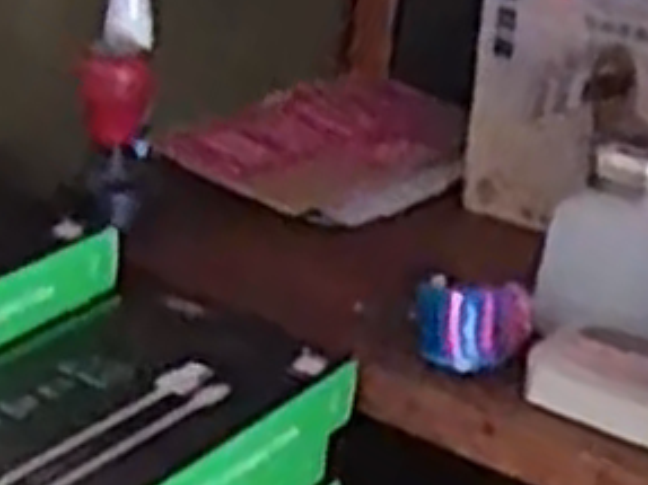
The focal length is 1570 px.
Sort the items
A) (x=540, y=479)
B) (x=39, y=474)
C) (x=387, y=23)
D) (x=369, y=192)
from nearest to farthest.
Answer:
(x=39, y=474) → (x=540, y=479) → (x=369, y=192) → (x=387, y=23)

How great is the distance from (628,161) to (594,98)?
0.318 ft

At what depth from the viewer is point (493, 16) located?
683 mm

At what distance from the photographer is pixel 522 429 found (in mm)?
550

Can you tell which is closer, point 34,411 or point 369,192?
point 34,411

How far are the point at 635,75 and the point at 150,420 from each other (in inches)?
10.35

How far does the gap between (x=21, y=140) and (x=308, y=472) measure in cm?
51.9

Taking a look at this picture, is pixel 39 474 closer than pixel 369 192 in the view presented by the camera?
Yes

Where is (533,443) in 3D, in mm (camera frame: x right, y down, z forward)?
(72, 69, 547)

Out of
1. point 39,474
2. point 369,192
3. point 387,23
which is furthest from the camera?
point 387,23

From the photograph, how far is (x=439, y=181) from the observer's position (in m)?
0.731

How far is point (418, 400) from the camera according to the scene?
566mm

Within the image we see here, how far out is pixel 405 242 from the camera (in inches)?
26.74

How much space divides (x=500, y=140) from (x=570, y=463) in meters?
0.200

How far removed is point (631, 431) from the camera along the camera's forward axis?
53.2 cm

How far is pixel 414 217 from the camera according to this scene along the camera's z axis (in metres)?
0.701

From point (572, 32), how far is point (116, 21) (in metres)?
0.191

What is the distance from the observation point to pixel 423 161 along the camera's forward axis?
742 millimetres

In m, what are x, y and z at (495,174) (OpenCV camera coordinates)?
(0.075, -0.030, 0.704)

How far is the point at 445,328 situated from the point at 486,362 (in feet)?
0.061

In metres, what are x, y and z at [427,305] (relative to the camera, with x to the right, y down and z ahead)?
(0.037, 0.023, 0.568)

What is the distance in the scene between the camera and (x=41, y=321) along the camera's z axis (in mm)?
559
